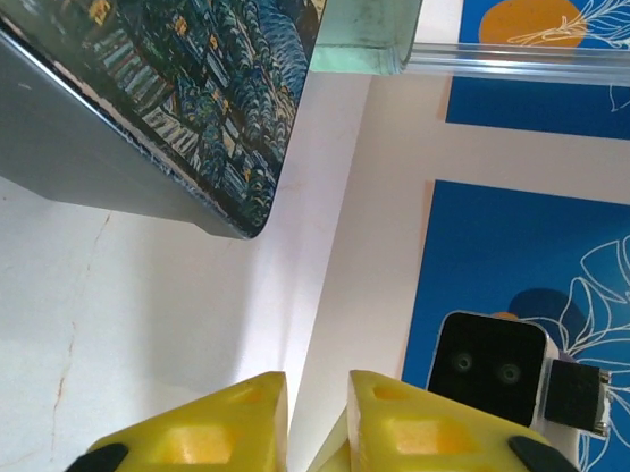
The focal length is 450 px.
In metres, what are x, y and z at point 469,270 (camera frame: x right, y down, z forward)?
(0.235, 0.052, 0.682)

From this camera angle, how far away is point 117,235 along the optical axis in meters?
0.208

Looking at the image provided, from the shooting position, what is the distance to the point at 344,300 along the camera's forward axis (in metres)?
0.700

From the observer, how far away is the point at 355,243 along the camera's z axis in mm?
726

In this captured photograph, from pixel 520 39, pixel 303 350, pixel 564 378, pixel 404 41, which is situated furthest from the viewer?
pixel 520 39

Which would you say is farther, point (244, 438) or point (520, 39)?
point (520, 39)

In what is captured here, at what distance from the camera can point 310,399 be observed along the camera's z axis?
2.172 ft

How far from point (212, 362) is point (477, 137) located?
1.982 ft

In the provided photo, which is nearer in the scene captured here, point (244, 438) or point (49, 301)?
point (244, 438)

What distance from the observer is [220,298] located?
0.325 m

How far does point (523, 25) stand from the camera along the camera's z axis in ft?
2.314

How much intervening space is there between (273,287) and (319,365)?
0.945 feet

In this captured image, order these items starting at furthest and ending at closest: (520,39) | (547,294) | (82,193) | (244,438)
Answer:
1. (520,39)
2. (547,294)
3. (82,193)
4. (244,438)

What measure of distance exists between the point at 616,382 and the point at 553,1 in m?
0.550

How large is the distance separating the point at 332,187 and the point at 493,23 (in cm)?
40.6

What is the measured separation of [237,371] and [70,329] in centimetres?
20.7

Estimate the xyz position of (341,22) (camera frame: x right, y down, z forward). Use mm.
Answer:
(21, -172, 354)

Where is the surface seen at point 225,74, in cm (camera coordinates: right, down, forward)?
(-2.3, -4.1, 11.2)

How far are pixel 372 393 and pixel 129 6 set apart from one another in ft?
0.266

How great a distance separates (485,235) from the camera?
695 millimetres

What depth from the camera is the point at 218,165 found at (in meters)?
0.117

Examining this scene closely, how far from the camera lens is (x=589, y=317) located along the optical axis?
0.631 metres

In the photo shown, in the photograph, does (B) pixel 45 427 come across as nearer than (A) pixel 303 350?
Yes
